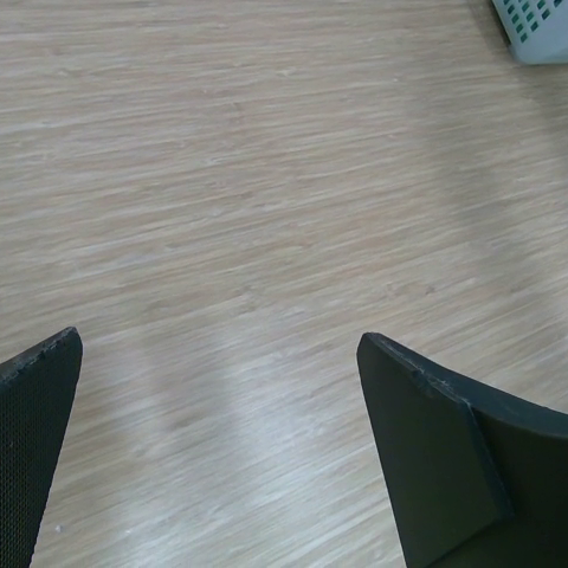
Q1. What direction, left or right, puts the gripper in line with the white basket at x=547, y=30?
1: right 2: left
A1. 1

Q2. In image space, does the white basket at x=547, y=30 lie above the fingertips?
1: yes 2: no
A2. 1

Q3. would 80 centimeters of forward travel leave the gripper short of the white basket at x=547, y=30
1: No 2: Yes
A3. 1

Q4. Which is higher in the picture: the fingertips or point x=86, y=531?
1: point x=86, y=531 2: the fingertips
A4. 2

